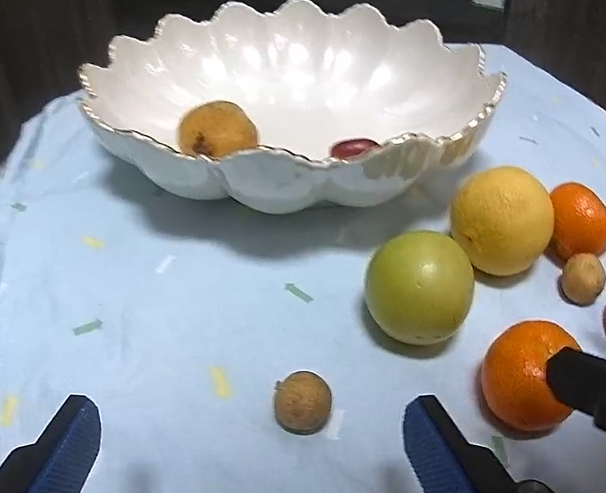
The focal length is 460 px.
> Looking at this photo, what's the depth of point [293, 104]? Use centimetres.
35.4 centimetres
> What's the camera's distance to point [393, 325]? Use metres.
0.176 metres
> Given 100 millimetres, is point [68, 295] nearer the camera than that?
nope
